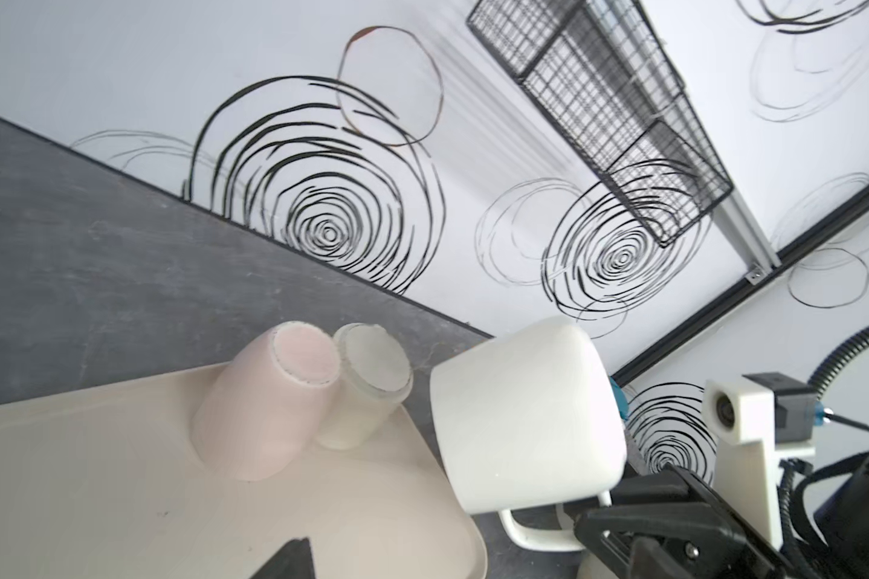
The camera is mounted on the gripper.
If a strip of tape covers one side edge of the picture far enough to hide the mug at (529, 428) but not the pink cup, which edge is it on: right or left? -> right
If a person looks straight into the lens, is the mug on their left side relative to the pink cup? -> yes
